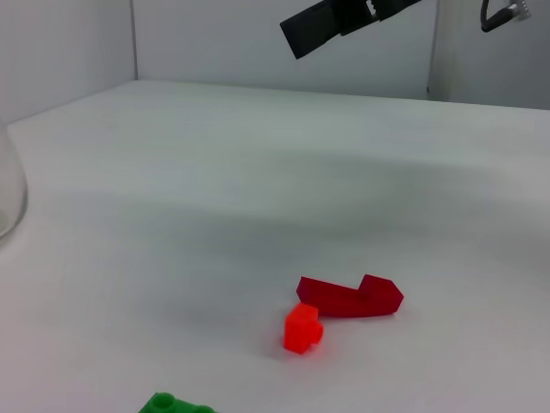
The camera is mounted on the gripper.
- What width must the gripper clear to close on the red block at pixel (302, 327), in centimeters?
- Approximately 1.7 centimeters.
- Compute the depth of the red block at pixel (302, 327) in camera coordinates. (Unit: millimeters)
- The red block at pixel (302, 327) sits about 258 millimeters away.
